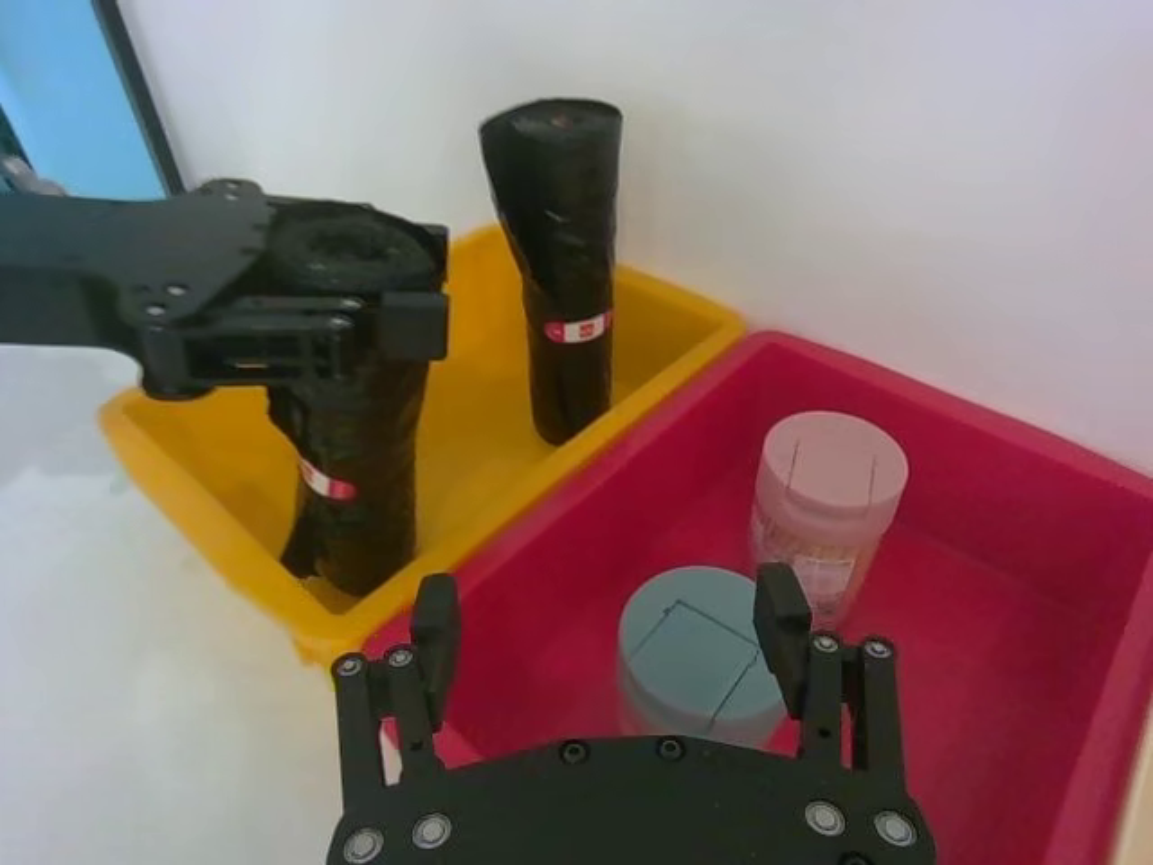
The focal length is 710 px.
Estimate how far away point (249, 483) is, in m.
0.342
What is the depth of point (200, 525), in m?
0.244
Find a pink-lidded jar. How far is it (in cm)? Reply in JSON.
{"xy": [835, 473], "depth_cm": 23.4}
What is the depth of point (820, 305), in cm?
30.8
